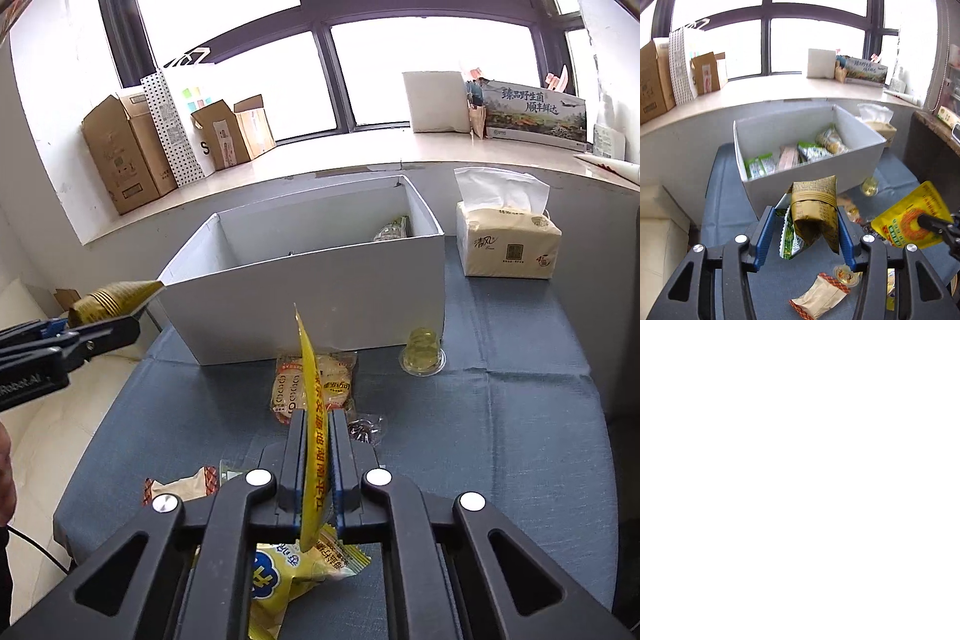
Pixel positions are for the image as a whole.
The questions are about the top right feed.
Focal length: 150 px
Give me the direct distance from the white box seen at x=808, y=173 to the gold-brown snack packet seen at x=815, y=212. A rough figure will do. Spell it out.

fifteen centimetres

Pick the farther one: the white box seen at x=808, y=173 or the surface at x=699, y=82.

the surface at x=699, y=82

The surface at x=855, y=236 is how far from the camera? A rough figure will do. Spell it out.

seven centimetres

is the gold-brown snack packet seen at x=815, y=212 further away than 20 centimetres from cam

no

